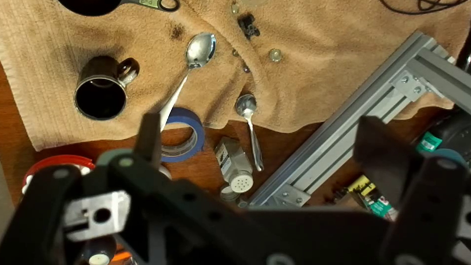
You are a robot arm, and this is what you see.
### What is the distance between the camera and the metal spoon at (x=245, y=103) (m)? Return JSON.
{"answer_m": 0.631}

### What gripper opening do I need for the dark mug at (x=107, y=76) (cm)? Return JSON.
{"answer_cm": 6.8}

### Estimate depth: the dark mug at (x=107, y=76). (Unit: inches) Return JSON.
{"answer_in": 19.4}

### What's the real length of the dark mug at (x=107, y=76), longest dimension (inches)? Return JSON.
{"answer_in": 3.8}

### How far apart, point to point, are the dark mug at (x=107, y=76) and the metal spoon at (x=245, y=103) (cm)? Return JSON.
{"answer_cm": 25.5}

